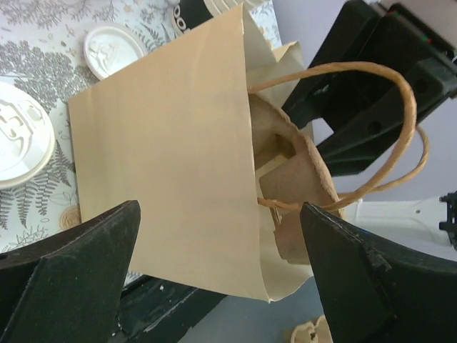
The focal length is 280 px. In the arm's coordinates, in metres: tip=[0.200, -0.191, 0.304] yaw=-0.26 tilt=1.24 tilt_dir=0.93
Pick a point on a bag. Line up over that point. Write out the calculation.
Bag: pixel (171, 157)
Spot straight below the gripper: (52, 217)
Gap right in the picture ≈ 0.029 m
Gap up in the picture ≈ 0.047 m
Picture right, in the arm's axes = (cos(yaw), sin(yaw)) = (cos(-0.26), sin(-0.26)) = (0.966, -0.257)
Picture up, in the arm's axes = (-sin(yaw), cos(yaw)) = (0.257, 0.966)
Move = gap right * picture right + gap up * picture up = 0.029 * (0.966, -0.257) + 0.047 * (0.257, 0.966) = (0.040, 0.038) m
Goal = tip + move = (0.200, -0.191) + (0.040, 0.038) = (0.240, -0.153) m
Length of the move = sqrt(0.040^2 + 0.038^2) = 0.055 m
Lined up before the move (within 0.02 m)? 0.055 >= 0.02, so no
